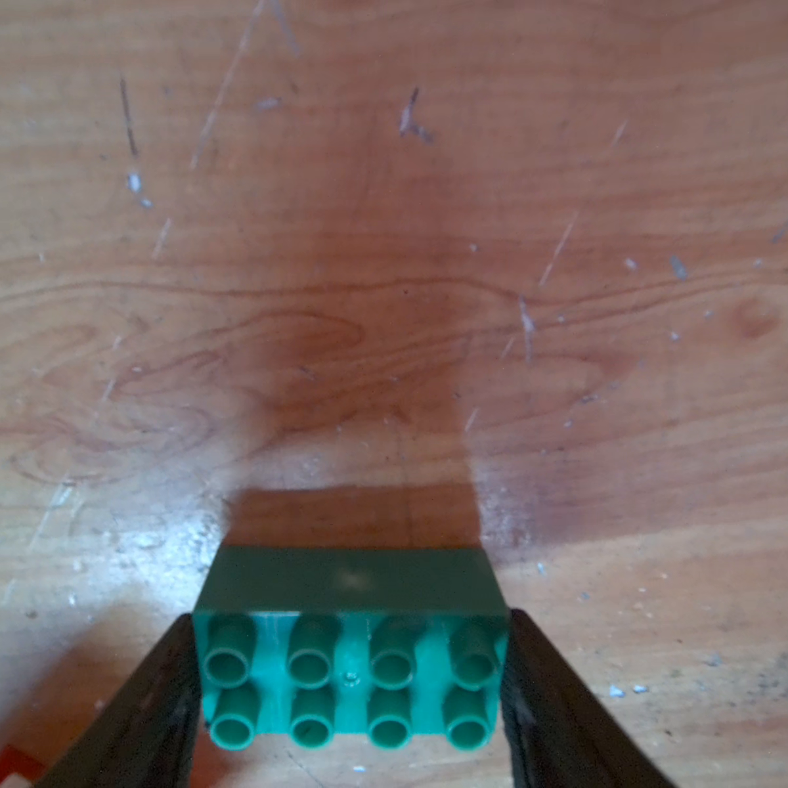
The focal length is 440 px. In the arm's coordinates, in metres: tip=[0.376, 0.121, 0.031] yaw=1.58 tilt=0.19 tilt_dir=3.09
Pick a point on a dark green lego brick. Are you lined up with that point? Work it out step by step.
Dark green lego brick: pixel (343, 641)
Where the gripper would land: (357, 637)
Gap right in the image ≈ -0.003 m
Gap up in the image ≈ 0.005 m
Image right, in the arm's axes = (cos(yaw), sin(yaw)) = (cos(1.58), sin(1.58)) = (-0.009, 1.000)
Image up, in the arm's axes = (-sin(yaw), cos(yaw)) = (-1.000, -0.009)
Move = gap right × image right + gap up × image up = -0.003 × (-0.009, 1.000) + 0.005 × (-1.000, -0.009) = (-0.005, -0.003) m
Goal = tip + move = (0.376, 0.121) + (-0.005, -0.003) = (0.371, 0.118) m
Distance to move = √((-0.005)² + (-0.003)²) = 0.006 m
Lined up (within 0.02 m)? 0.006 < 0.02, so yes
